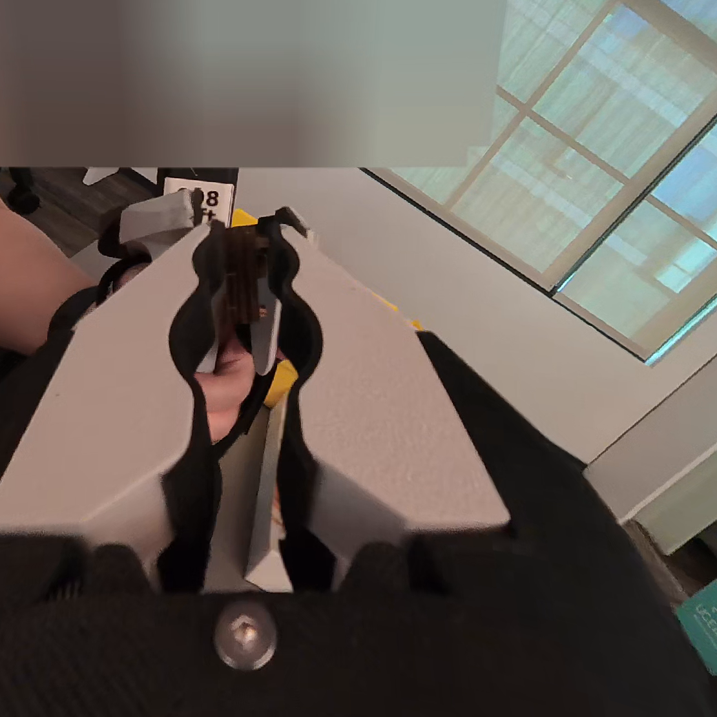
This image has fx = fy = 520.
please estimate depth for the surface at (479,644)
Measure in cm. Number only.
5.8
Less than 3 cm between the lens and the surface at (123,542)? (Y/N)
N
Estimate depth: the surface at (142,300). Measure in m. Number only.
0.096
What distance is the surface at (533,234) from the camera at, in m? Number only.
3.080
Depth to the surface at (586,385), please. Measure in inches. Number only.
137.5
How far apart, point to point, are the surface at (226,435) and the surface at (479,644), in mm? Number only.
233
